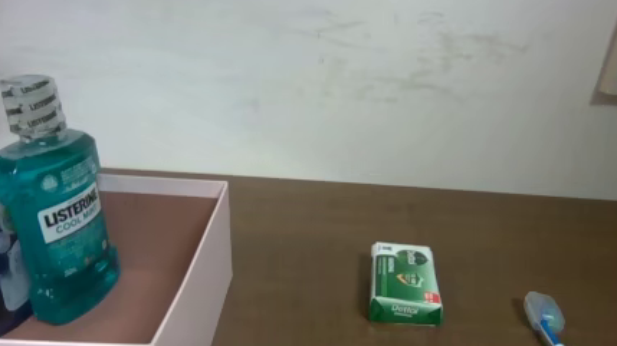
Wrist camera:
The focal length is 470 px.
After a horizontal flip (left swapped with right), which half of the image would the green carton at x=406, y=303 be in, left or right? left
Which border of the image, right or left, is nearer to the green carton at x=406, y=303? right
